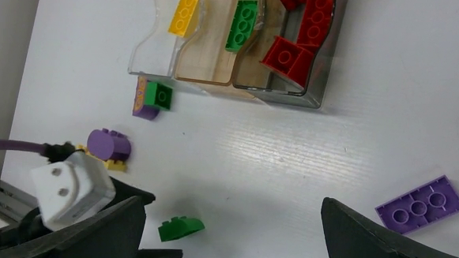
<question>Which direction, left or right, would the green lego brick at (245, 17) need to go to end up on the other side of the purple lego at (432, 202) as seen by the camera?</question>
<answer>right</answer>
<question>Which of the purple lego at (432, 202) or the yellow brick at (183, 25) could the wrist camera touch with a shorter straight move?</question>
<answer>the purple lego</answer>
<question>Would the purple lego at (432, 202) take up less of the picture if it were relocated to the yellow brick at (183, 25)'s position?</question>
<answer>yes</answer>
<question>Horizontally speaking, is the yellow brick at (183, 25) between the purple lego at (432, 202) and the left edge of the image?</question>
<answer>yes</answer>
